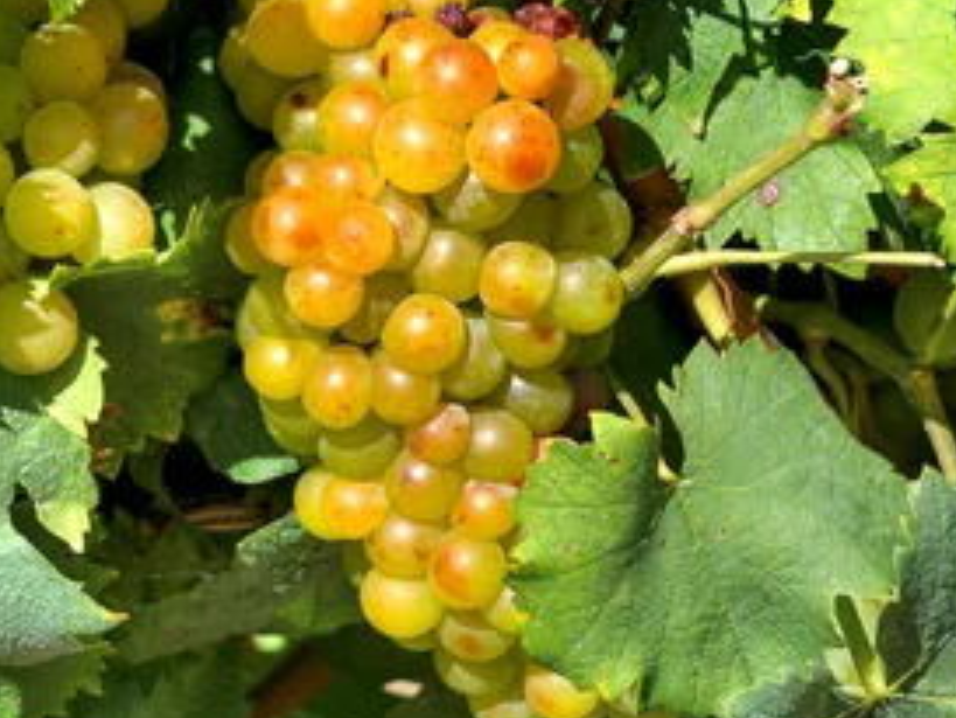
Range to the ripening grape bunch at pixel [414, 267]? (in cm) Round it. ~69cm.
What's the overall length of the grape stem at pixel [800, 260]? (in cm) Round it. ~5cm.
